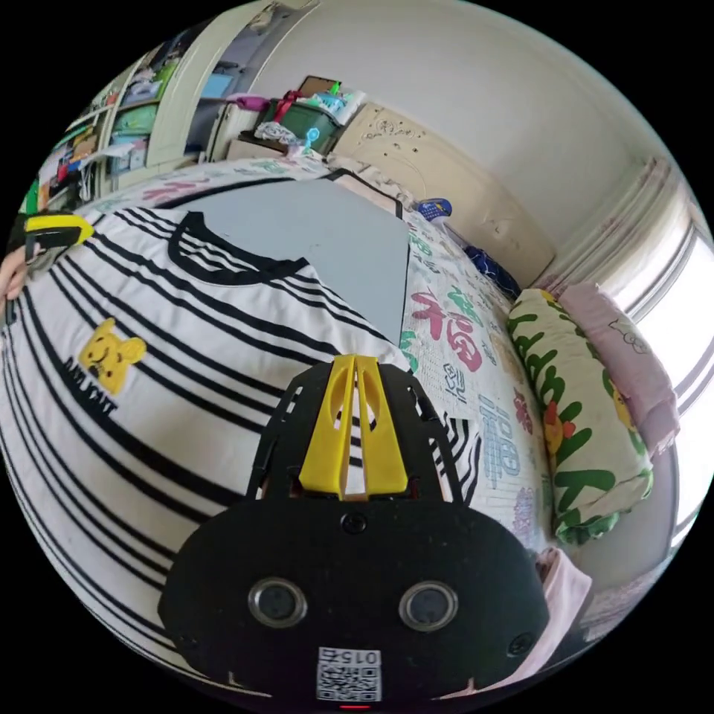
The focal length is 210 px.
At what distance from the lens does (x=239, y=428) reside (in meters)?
0.260

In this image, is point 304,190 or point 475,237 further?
point 475,237

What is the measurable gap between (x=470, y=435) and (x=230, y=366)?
0.592m

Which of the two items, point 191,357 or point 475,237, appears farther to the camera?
point 475,237

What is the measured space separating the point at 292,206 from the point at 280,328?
68.9cm

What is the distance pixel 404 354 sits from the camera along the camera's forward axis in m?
0.530

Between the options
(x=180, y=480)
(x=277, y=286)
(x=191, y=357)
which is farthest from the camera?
(x=277, y=286)

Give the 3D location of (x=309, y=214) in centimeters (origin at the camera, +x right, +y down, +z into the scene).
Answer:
(-17.3, -61.1, 71.9)

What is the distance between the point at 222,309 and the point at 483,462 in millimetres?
736

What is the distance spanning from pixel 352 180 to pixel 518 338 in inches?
83.99

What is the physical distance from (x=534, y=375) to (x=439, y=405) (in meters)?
1.111

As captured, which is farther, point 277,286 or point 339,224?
point 339,224

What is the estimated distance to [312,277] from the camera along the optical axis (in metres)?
0.463

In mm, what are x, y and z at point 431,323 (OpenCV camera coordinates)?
(278, -137, 681)

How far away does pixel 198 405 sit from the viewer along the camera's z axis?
244 mm

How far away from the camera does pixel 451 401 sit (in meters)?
0.533

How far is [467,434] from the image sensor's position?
49.9 cm

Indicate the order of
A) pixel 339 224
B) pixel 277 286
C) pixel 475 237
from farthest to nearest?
1. pixel 475 237
2. pixel 339 224
3. pixel 277 286

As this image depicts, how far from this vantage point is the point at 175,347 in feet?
0.843

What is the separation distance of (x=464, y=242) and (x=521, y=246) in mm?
1070

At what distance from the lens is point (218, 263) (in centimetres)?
37.3

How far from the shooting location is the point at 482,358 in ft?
2.626

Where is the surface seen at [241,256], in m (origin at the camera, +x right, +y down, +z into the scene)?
(-0.260, -0.255, 0.417)
